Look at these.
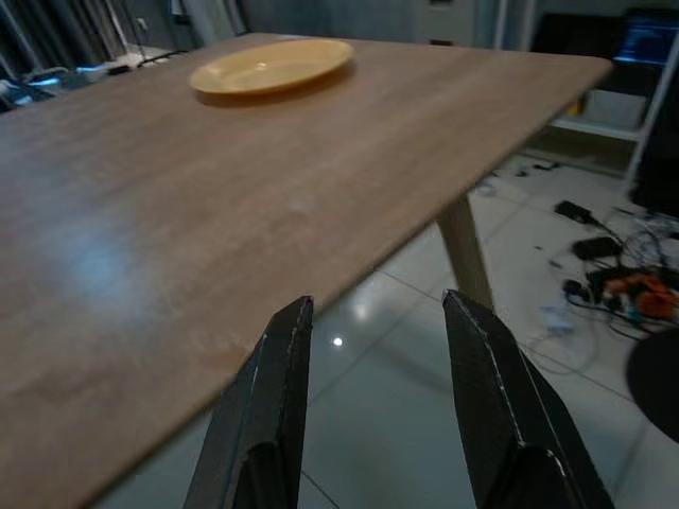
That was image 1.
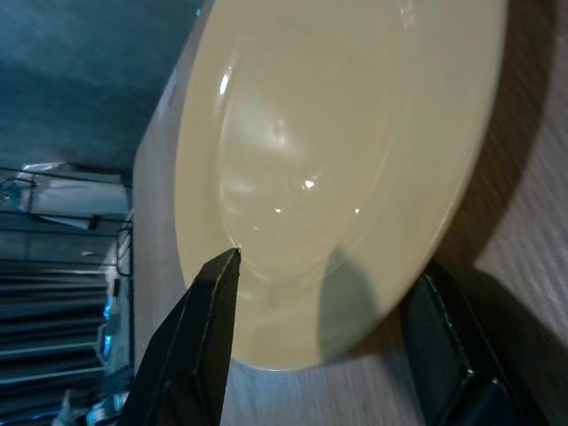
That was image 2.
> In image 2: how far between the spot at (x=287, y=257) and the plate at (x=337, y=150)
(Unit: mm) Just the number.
45
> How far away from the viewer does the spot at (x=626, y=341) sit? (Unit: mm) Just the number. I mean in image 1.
983
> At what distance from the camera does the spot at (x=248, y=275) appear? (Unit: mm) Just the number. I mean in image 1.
220
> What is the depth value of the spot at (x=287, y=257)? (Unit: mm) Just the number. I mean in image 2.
143
